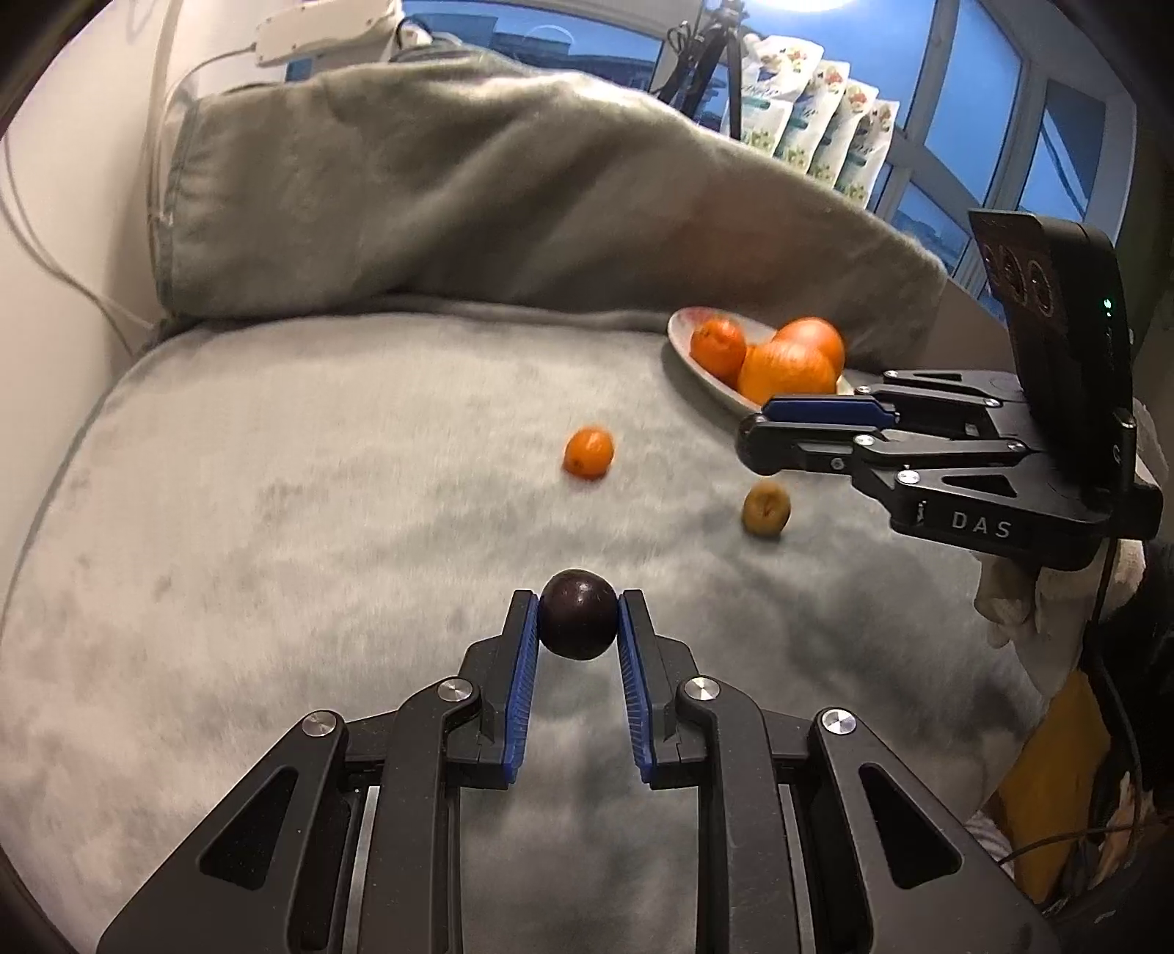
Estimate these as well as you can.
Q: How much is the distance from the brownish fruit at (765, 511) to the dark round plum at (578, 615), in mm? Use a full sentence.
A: distance from the brownish fruit at (765, 511) to the dark round plum at (578, 615) is roughly 146 mm
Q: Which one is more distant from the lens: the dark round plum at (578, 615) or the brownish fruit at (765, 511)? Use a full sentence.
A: Comparing the dark round plum at (578, 615) with the brownish fruit at (765, 511), the object at greater depth is the brownish fruit.
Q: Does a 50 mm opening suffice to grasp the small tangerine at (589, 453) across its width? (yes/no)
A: yes
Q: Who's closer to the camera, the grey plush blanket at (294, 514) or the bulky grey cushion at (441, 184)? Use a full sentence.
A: Between the grey plush blanket at (294, 514) and the bulky grey cushion at (441, 184), the one that comes first in depth is the grey plush blanket.
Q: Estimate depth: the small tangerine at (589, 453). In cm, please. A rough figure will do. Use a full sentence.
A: In this image, the depth of the small tangerine at (589, 453) is roughly 22 cm.
